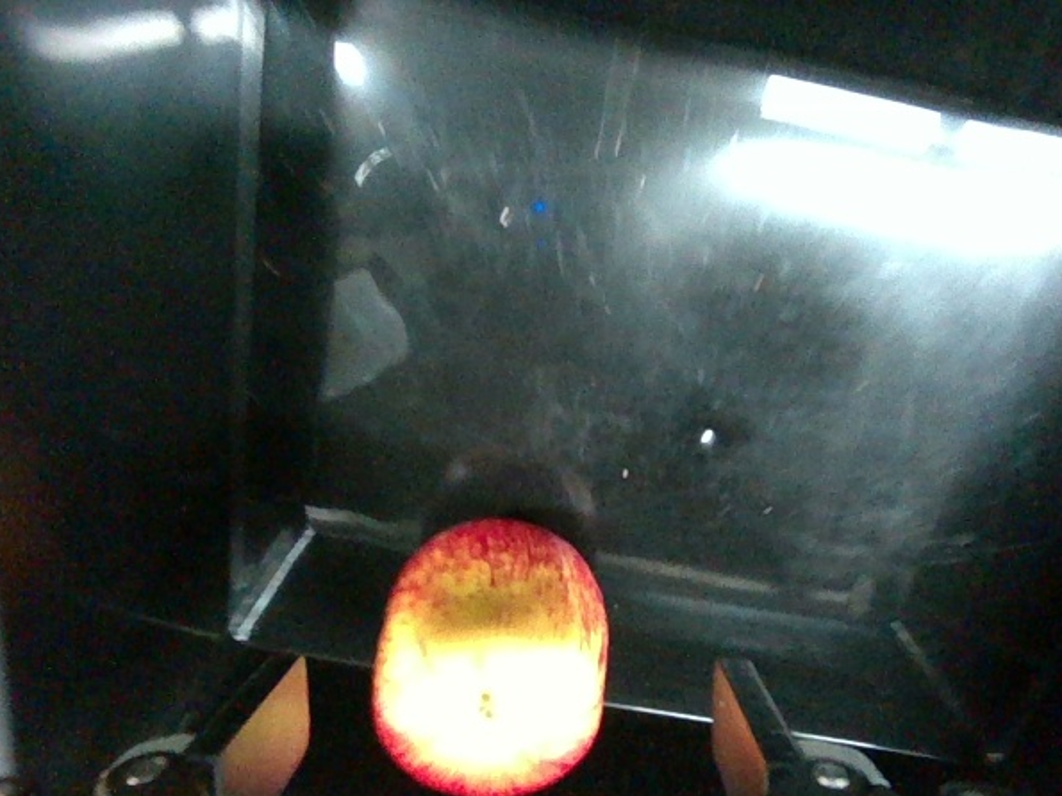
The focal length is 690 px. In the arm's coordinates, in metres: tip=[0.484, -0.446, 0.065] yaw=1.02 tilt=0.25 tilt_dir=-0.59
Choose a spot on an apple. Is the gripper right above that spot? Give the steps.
Apple: pixel (489, 664)
Where the gripper would land: (516, 638)
Gap right in the picture ~ -0.007 m
Gap up in the picture ~ -0.006 m
Picture right, in the arm's axes = (cos(yaw), sin(yaw)) = (cos(1.02), sin(1.02)) = (0.523, 0.852)
Picture up, in the arm's axes = (-sin(yaw), cos(yaw)) = (-0.852, 0.523)
Move = gap right * picture right + gap up * picture up = -0.007 * (0.523, 0.852) + (-0.006) * (-0.852, 0.523) = (0.001, -0.009) m
Goal = tip + move = (0.484, -0.446) + (0.001, -0.009) = (0.485, -0.455) m
Distance to move = sqrt(0.001**2 + (-0.009)**2) = 0.009 m
Lined up (within 0.02 m)? 0.009 < 0.02, so yes
